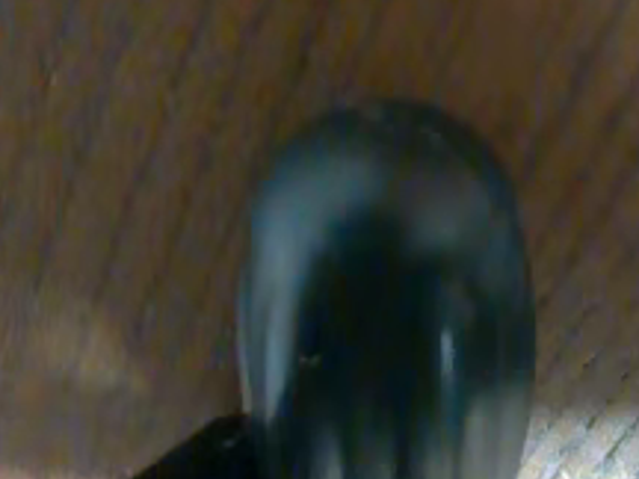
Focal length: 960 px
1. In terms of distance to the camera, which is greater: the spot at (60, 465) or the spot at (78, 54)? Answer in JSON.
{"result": "spot at (60, 465)"}
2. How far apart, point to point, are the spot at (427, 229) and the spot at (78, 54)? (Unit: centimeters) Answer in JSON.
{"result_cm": 3.5}
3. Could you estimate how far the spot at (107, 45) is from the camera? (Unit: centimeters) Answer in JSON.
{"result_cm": 8.3}
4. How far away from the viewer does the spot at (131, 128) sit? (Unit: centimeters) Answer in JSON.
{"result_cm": 8.7}
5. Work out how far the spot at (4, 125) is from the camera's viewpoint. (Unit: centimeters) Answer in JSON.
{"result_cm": 8.9}
